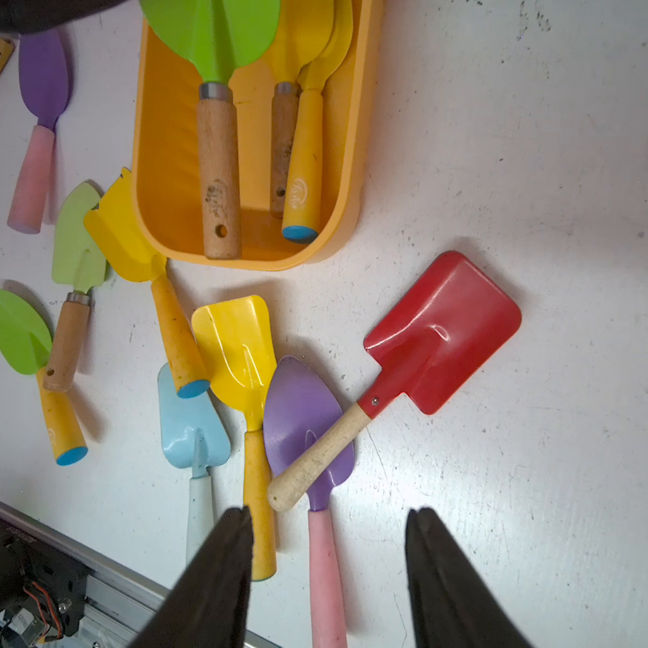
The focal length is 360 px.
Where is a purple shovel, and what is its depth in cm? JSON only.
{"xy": [42, 55], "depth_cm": 36.8}
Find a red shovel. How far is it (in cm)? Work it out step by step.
Position in the image: (452, 318)
Edges: (282, 511), (490, 279)
Size in the image = √((490 − 282)² + (511 − 279)²) = 312 px
True size ≈ 20.3 cm
Distance from the camera = focal length × true size ÷ size in the image = 360 × 20.3 ÷ 312 = 23.4 cm
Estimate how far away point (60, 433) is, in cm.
33.9
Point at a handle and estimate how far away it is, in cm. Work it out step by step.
Position in the image: (290, 484)
Edges: (270, 505), (364, 411)
Size in the image = √((364 − 270)² + (505 − 411)²) = 133 px
True size ≈ 8.9 cm
Distance from the camera = focal length × true size ÷ size in the image = 360 × 8.9 ÷ 133 = 24.1 cm
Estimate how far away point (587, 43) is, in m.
0.22
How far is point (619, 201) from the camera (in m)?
0.22
